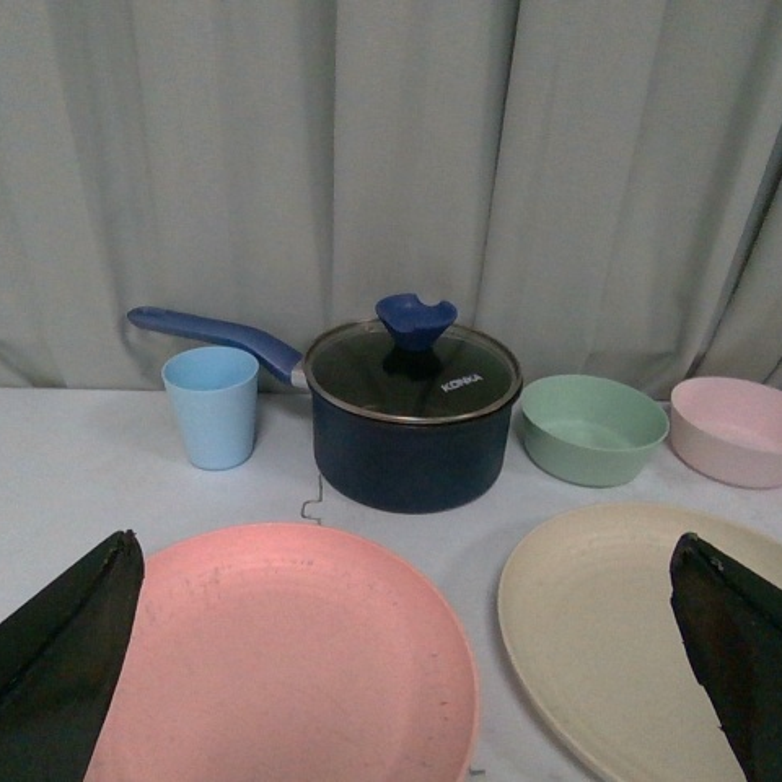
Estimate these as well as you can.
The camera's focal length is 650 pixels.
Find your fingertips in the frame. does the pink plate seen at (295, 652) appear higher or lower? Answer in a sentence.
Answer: The pink plate seen at (295, 652) is lower in the frame.
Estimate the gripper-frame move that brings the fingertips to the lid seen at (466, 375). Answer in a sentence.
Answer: The gripper should go 9.2 cm to the right, 16.0 cm down and 35.8 cm forward.
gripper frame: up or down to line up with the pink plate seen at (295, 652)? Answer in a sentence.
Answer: Move down.
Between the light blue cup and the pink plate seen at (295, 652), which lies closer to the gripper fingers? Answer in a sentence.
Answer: It's the pink plate.
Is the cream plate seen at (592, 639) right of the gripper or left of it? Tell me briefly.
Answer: Hmm, right.
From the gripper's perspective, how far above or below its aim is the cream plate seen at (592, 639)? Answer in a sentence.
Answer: That's 25.2 cm down, gripper frame.
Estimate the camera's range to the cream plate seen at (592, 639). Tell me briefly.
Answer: Maybe 39.2 cm.
